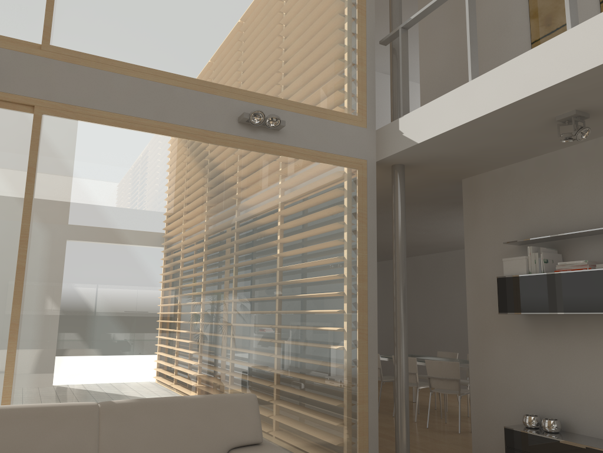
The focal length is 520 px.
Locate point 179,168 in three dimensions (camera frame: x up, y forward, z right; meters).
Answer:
(0.43, 3.88, -0.91)

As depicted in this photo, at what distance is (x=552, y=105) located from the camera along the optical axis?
3.47 m

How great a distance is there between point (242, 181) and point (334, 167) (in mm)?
881

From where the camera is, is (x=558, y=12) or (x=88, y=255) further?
(x=558, y=12)

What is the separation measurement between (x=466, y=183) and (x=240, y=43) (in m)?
2.59

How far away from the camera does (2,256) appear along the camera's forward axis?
3285 millimetres

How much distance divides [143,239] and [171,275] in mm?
326

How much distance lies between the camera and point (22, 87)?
11.3 feet

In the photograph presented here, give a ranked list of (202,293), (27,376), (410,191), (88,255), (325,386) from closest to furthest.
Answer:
1. (27,376)
2. (88,255)
3. (202,293)
4. (325,386)
5. (410,191)

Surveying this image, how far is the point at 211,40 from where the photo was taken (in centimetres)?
416

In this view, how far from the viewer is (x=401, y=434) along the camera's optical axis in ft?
14.4

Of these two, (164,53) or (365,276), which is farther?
(365,276)

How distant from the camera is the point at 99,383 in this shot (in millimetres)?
3413

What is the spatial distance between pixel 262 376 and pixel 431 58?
401 cm

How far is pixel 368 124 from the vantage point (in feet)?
15.7

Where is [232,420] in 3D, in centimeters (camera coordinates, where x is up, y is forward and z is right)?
(-108, 292, -38)

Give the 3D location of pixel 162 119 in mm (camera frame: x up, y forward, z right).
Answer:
(793, 3874, -1029)

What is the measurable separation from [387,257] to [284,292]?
8.06m

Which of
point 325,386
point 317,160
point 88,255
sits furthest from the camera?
point 317,160

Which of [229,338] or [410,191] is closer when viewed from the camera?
[229,338]

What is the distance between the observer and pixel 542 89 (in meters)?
3.24

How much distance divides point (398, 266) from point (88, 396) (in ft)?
8.79

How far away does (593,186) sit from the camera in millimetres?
4037
